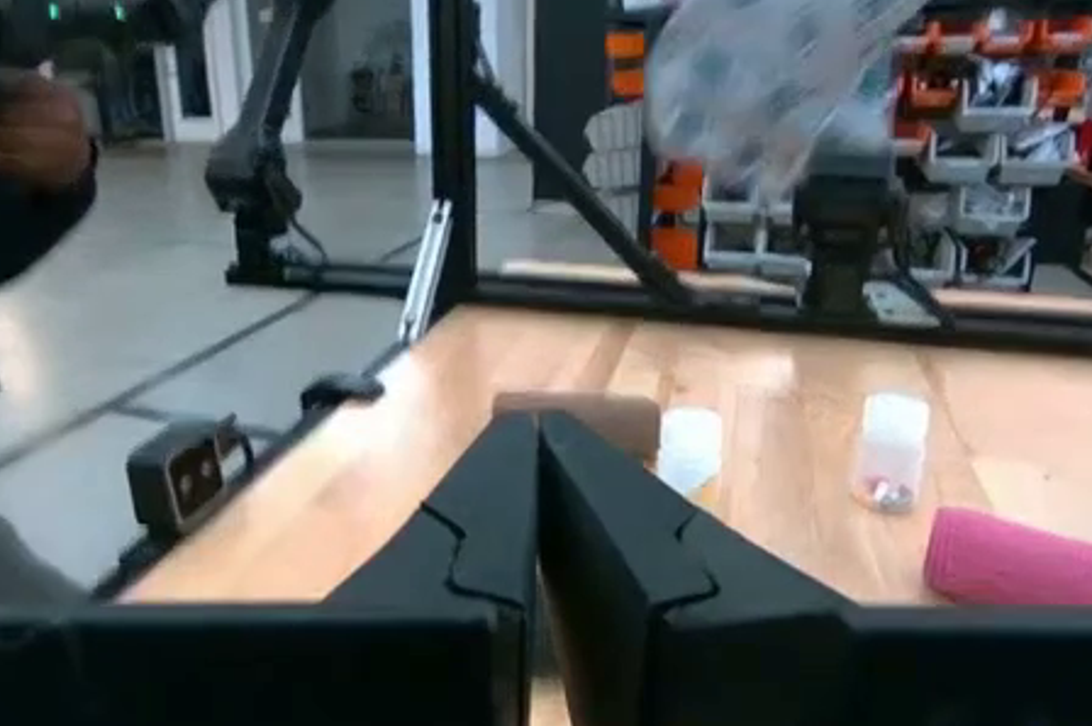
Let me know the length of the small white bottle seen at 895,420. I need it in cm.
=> 6.8
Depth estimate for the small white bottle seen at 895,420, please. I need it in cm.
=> 43.9
